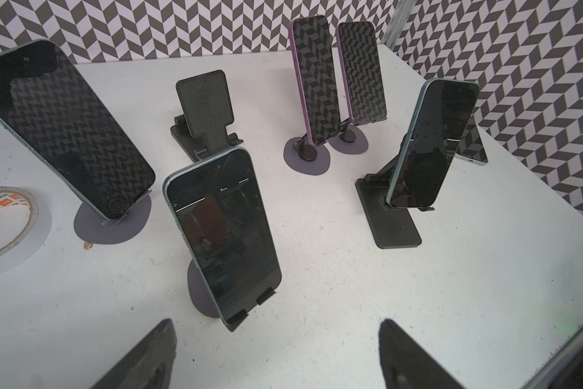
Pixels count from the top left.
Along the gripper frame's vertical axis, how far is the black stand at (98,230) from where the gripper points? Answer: You'd move 78 millimetres down.
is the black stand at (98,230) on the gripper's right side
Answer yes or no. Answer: No
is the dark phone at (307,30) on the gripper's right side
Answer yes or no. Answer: Yes
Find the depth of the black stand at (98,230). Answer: 289 millimetres.
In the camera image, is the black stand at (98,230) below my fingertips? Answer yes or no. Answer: No.
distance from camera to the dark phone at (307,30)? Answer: 306 millimetres or so.
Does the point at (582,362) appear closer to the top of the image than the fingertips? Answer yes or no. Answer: No.
